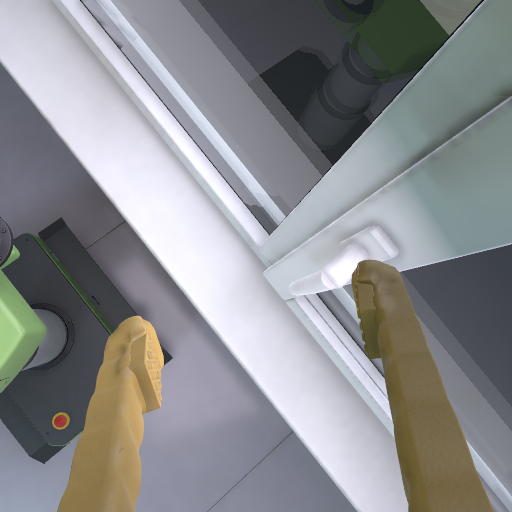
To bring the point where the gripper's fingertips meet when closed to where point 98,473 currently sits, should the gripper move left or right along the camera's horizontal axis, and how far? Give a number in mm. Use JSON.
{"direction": "left", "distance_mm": 34}

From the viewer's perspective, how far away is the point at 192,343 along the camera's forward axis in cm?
152.5

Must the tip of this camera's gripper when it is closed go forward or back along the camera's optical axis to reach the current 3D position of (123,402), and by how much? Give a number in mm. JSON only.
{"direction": "back", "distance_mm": 55}

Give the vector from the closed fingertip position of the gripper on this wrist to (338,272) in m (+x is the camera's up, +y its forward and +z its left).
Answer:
(0.013, 0.139, -0.062)

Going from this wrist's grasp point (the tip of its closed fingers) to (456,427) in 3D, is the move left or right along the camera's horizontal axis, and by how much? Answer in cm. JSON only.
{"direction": "right", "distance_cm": 3.7}

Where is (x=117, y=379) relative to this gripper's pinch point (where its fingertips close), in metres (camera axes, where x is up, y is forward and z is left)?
(-0.014, -0.040, 0.044)

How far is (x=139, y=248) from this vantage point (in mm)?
1550

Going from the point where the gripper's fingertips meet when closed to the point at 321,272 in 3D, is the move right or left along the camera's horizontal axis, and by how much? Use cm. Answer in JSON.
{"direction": "right", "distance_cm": 5.1}

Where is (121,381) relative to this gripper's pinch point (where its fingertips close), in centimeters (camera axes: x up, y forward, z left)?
(-1.4, -4.2, 4.2)

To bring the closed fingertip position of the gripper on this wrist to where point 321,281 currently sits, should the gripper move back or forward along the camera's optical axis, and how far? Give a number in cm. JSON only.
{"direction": "forward", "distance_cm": 14.8}

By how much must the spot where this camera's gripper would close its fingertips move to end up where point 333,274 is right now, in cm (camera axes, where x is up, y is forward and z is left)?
(1.1, 13.9, -5.8)

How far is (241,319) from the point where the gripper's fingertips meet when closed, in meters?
0.576

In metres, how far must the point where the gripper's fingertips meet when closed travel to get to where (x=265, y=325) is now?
0.582

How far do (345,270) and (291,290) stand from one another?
11.9 centimetres

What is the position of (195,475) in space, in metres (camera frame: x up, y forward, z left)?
(-0.772, 1.454, 0.213)

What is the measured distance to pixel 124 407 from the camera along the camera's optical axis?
115 mm

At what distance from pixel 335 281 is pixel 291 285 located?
0.114m

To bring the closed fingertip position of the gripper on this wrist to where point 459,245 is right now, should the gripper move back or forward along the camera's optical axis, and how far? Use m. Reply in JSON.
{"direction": "forward", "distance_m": 0.070}

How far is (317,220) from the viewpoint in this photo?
1.441 feet
